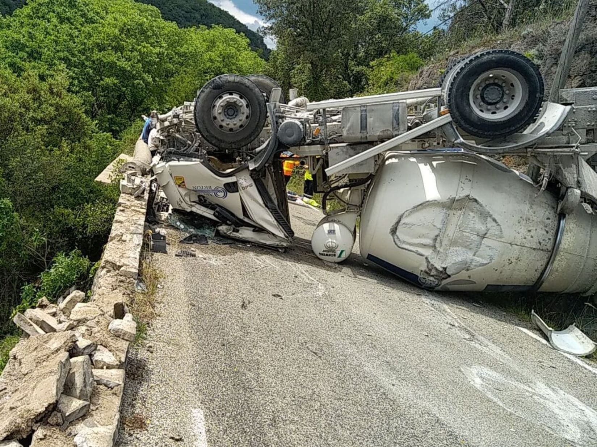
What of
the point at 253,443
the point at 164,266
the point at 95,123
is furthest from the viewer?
the point at 95,123

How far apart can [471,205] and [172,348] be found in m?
3.83

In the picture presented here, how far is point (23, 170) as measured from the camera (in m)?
10.5

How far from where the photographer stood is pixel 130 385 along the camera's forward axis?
314 centimetres

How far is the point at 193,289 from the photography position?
5133 mm

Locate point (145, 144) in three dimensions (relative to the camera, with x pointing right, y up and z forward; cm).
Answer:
(-304, 157, 982)

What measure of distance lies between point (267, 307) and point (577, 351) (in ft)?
10.8

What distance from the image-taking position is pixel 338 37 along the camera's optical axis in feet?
83.1

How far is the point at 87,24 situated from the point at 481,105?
1095 inches

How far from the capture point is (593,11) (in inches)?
424

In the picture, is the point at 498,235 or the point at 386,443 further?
the point at 498,235

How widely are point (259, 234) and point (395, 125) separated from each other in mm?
2463

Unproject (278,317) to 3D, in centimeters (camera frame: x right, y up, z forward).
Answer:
(-19, -89, 466)

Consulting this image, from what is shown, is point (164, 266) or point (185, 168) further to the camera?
point (185, 168)

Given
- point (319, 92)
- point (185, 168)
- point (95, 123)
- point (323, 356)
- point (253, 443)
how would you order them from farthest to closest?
point (319, 92), point (95, 123), point (185, 168), point (323, 356), point (253, 443)

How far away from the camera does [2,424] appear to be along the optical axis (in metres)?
2.29

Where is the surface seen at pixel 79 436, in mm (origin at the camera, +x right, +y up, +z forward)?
(-1030, -1001, 2320)

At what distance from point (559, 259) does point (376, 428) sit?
3.93m

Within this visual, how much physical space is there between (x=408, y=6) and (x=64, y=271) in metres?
30.7

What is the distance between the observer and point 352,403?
3.32 meters

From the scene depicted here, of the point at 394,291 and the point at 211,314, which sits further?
the point at 394,291

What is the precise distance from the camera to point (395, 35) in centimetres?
2900

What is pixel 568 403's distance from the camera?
3.92m
